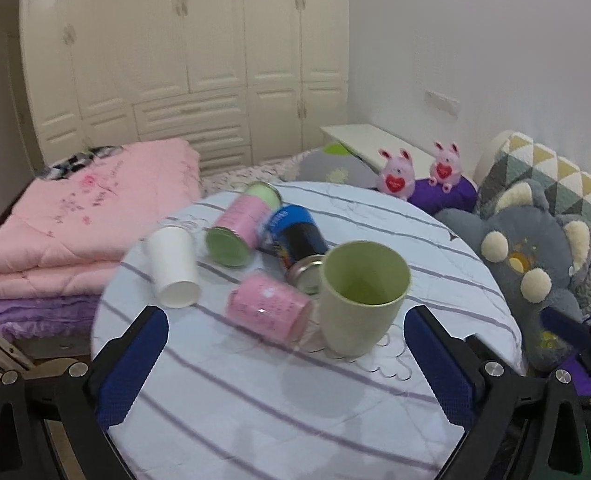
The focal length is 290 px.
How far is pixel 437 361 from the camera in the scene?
8.5 cm

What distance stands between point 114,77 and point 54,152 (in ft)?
2.28

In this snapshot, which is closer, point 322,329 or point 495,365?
point 495,365

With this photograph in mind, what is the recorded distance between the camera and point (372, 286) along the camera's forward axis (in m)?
0.28

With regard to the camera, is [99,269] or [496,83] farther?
[496,83]

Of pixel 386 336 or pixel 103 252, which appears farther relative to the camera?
pixel 103 252

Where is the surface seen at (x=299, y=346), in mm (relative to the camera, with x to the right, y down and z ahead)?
(5, 111, 283)

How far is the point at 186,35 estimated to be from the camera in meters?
1.37

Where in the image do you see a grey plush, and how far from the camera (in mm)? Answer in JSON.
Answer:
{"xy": [522, 264], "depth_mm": 604}

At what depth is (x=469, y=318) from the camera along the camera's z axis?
29.8 cm

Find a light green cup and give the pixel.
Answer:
(360, 297)

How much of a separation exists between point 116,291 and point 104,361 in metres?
0.32

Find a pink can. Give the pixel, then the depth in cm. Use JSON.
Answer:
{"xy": [267, 311], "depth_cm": 26.3}

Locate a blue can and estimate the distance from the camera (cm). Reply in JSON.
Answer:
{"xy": [297, 246], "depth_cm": 33.2}

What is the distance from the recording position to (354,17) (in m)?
1.56

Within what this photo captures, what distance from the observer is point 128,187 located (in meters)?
0.92

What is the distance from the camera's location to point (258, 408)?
0.23 m

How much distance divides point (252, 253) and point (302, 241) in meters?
0.07

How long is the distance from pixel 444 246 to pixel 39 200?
4.543 ft

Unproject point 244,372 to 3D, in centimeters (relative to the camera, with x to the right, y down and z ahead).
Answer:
(-4.9, 13.1, 25.8)

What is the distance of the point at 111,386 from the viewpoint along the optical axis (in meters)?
0.07

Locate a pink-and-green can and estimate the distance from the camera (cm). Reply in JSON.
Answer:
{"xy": [239, 225], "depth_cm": 35.7}

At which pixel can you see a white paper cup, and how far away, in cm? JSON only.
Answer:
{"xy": [172, 266], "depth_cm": 30.2}
